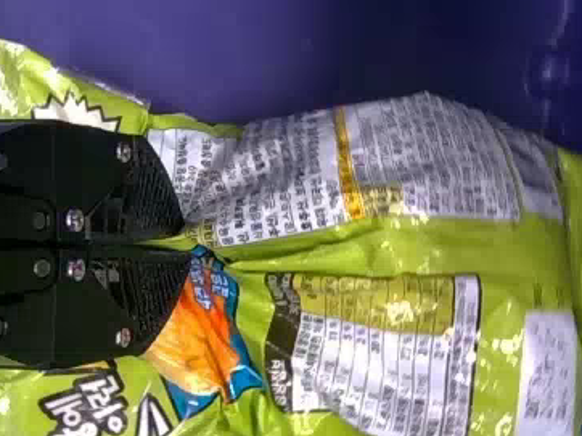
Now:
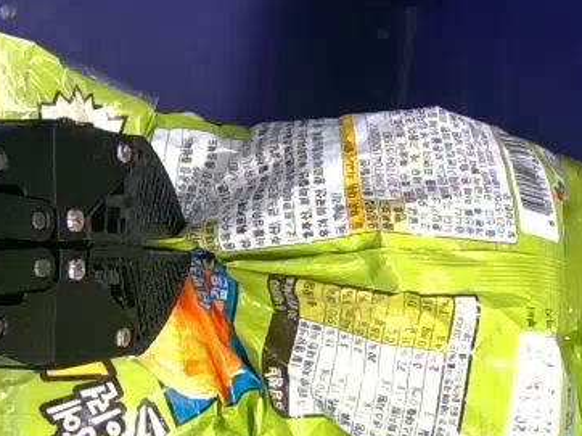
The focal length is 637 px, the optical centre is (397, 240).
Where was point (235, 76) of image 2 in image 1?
[250, 15]
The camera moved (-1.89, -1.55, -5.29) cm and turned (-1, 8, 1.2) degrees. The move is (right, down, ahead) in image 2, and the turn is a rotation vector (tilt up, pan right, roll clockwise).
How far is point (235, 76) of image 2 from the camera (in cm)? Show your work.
Match in image 1: (250, 15)
Lens distortion: small
Without the rotation = (250, 15) rotated by (1, -8, -1.2) degrees = (146, -4)
Disparity in x = 146 - 235 = -89 px
Pixels from centre = 146 - 397 = -251 px
Depth = (focal length × move right - pixels from centre × move ahead) / disparity = (637 × (-1.89) - (-251) × (-5.29)) / (-89) = (-1203.93 - 1327.79) / (-89) = -2531.72 / (-89) = 28.4 cm
